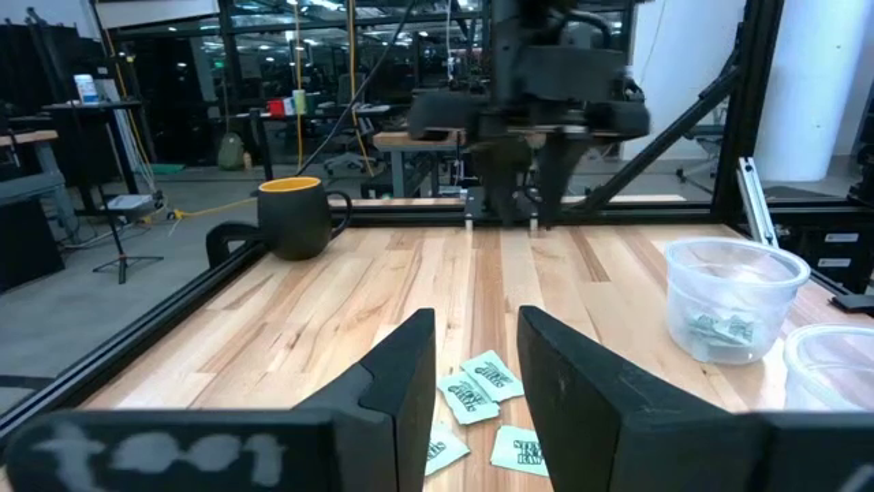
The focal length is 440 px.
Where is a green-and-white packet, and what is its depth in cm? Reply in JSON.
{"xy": [486, 369], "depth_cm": 38.6}
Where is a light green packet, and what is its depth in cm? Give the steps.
Position in the image: (471, 405)
Edge pixels: (451, 407), (482, 389)
Apparent size = √((482 − 451)² + (407 − 389)²) = 36 px
Physical size ≈ 3.0 cm
Distance = focal length × physical size / apparent size = 440 × 3.0 / 36 = 36.7 cm
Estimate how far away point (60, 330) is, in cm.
211.0
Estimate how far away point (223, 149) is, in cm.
440.2
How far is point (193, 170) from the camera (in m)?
5.013
